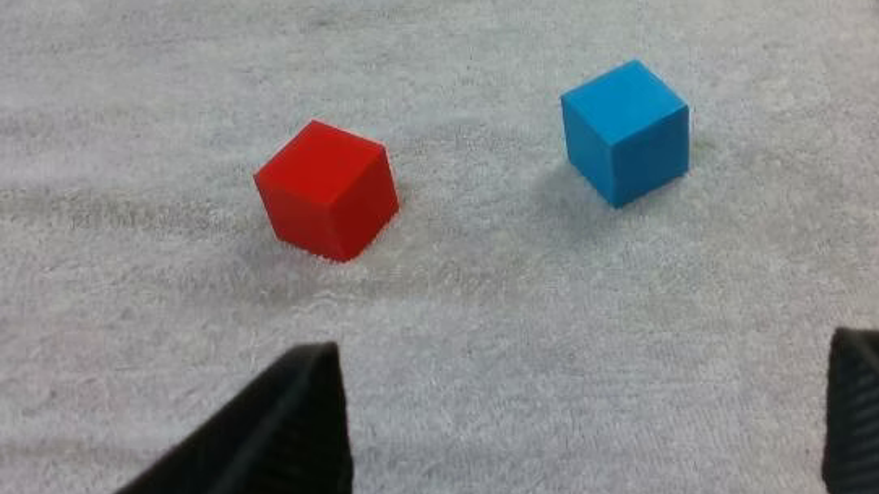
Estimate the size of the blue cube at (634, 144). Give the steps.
Physical size ~ 5.4 cm
Edges: (600, 76), (656, 187)
Apparent size = sqrt((656 - 600)**2 + (187 - 76)**2) = 124 px
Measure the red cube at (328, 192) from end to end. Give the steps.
Physical size ~ 6.0 cm
Edges: (281, 238), (380, 144)
Apparent size = sqrt((380 - 281)**2 + (238 - 144)**2) = 137 px
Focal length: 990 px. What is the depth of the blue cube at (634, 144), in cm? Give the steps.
Depth = focal length * physical size / apparent size = 990 * 5.4 / 124 = 43.1 cm
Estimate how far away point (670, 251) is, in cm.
40.4
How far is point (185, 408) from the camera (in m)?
0.372
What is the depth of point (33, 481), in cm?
35.7
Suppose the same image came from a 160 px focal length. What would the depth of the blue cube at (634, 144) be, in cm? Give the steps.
Depth = focal length * physical size / apparent size = 160 * 5.4 / 124 = 7.0 cm
